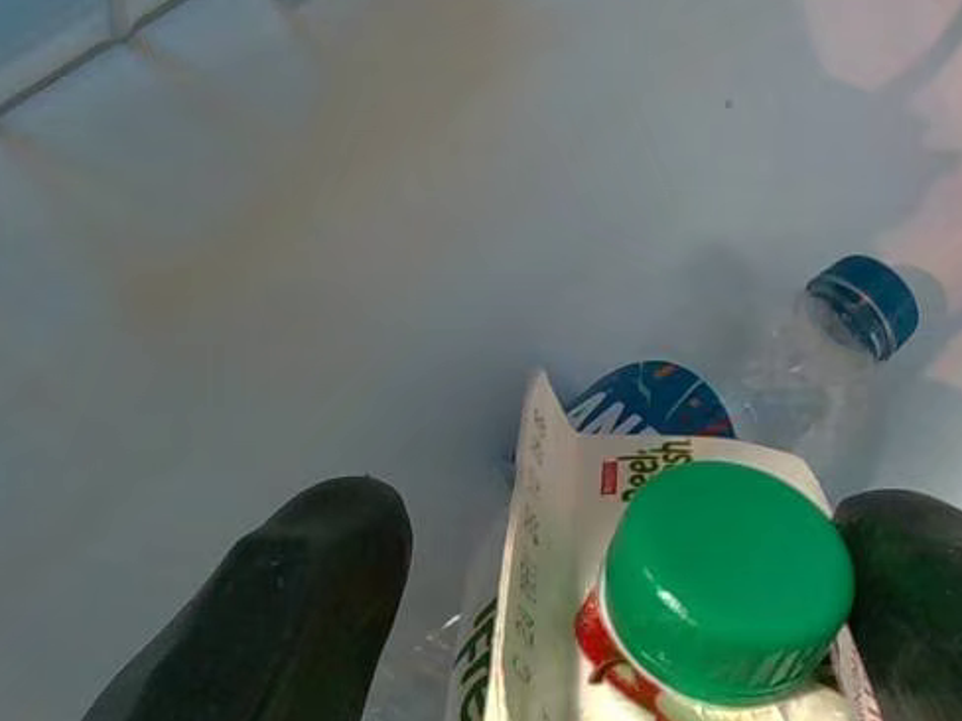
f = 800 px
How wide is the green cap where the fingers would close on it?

roughly 0.025 m

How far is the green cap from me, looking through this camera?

roughly 0.084 m

